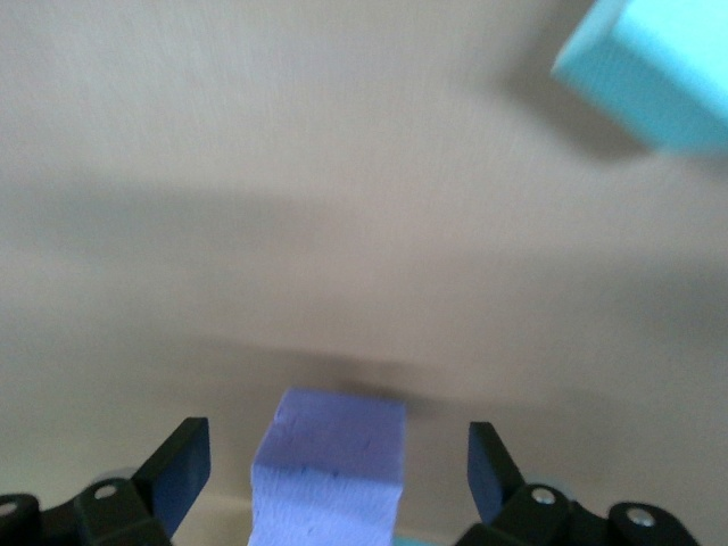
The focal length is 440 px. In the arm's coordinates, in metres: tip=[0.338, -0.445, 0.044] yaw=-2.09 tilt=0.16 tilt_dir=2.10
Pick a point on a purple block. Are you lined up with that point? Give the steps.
Purple block: pixel (330, 461)
Where the gripper would land: (352, 392)
Offset right in the image ≈ -0.004 m
Offset up in the image ≈ -0.007 m
Image right, in the arm's axes = (cos(yaw), sin(yaw)) = (cos(-2.09), sin(-2.09)) = (-0.496, -0.868)
Image up, in the arm's axes = (-sin(yaw), cos(yaw)) = (0.868, -0.496)
Move = offset right × image right + offset up × image up = -0.004 × (-0.496, -0.868) + (-0.007) × (0.868, -0.496) = (-0.004, 0.007) m
Target = tip + move = (0.338, -0.445) + (-0.004, 0.007) = (0.334, -0.438) m
Length of the move = √((-0.004)² + 0.007²) = 0.008 m
Lined up (within 0.02 m)? 0.008 < 0.02, so yes
